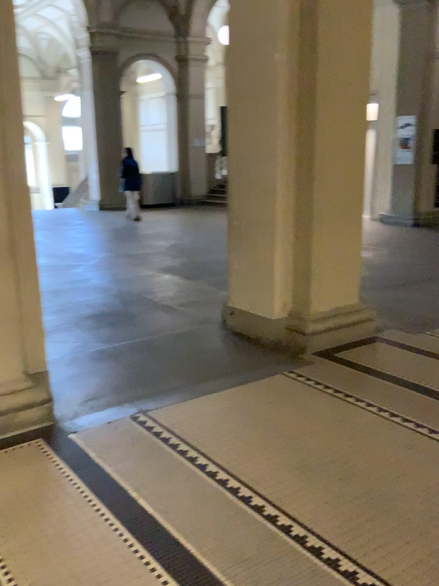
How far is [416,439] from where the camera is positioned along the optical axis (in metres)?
2.94

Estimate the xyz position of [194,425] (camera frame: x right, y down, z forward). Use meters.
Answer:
(-0.13, 0.70, 3.11)

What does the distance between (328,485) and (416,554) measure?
0.49 meters

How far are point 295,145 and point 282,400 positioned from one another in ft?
6.02

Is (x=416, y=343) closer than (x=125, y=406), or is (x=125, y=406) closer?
(x=125, y=406)

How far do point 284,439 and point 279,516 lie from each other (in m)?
0.66

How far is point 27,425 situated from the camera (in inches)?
119

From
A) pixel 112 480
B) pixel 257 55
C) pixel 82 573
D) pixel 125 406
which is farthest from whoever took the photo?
pixel 257 55

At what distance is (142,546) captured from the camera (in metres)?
2.12

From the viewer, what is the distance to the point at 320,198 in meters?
4.24

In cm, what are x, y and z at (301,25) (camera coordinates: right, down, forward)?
(55, -180, 401)

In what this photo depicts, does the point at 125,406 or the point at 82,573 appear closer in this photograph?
the point at 82,573

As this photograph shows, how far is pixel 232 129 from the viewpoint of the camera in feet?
14.5

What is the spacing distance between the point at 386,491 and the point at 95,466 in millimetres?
1285

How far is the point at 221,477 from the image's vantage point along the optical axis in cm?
258

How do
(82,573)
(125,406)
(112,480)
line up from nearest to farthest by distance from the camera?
(82,573)
(112,480)
(125,406)

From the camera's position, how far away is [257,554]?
6.83 feet

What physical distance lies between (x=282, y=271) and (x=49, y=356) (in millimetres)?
1822

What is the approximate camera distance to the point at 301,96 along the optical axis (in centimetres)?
411

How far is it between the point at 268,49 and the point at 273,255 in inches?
56.3

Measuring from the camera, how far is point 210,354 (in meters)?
4.29

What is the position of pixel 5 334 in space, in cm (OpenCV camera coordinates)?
(-111, 22, 302)
